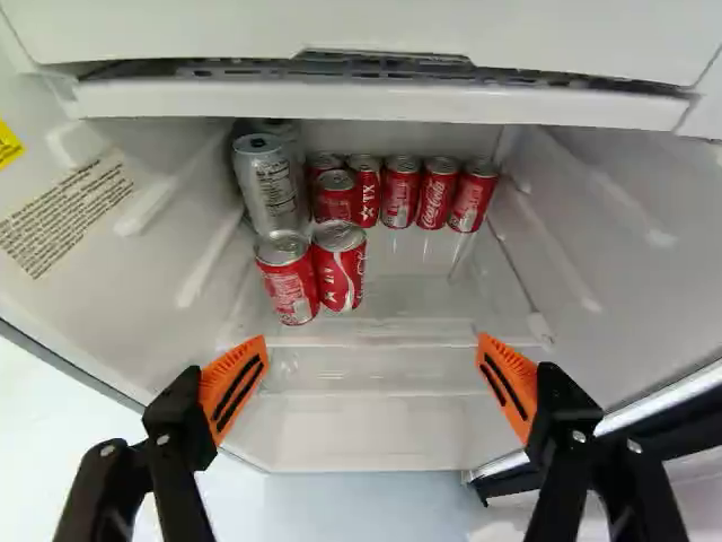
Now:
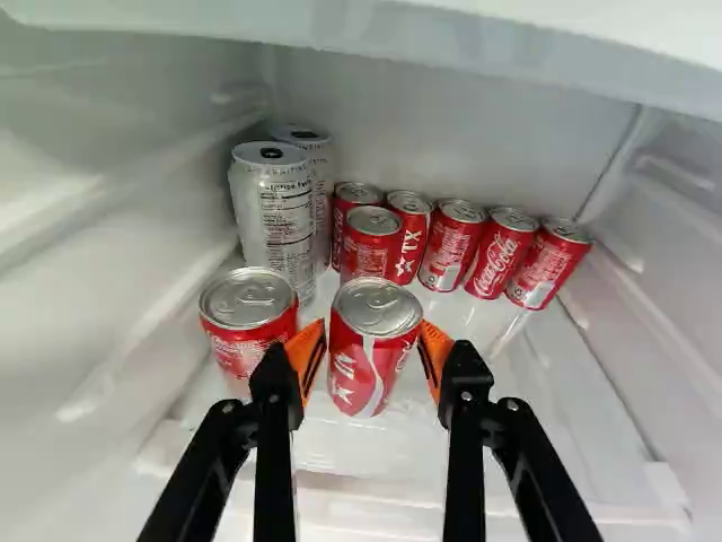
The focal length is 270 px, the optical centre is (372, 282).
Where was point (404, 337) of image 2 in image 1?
[357, 248]
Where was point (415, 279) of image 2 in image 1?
[379, 221]
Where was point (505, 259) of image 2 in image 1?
[439, 196]
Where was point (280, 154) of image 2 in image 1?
[263, 143]
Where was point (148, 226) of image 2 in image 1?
[197, 201]
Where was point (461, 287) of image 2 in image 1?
[414, 223]
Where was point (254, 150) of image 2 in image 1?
[246, 142]
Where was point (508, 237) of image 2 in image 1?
[437, 180]
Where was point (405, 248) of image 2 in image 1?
[365, 199]
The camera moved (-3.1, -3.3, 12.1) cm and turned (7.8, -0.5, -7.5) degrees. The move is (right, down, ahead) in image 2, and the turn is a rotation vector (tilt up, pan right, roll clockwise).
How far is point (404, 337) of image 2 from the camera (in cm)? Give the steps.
Match in image 1: (357, 248)
Lens distortion: small
Corrected for the turn = (357, 248) rotated by (-7.8, 0.5, 7.5) degrees = (362, 283)
Disparity in y = 283 - 337 = -54 px
Pixels from centre = 283 - 282 = 1 px
Depth = (focal length * move down - pixels from centre * move ahead) / disparity = (270 * (-3.3) - 1 * 12.1) / (-54) = (-891 - 12.1) / (-54) = -903.1 / (-54) = 16.7 cm
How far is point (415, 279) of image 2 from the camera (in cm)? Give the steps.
Match in image 1: (379, 221)
Lens distortion: small
Corrected for the turn = (379, 221) rotated by (-7.8, 0.5, 7.5) degrees = (387, 260)
Disparity in x = 387 - 415 = -28 px
Pixels from centre = 387 - 372 = 15 px
Depth = (focal length * move right - pixels from centre * move ahead) / disparity = (270 * (-3.1) - 15 * 12.1) / (-28) = (-837 - 181.5) / (-28) = -1018.5 / (-28) = 36.4 cm
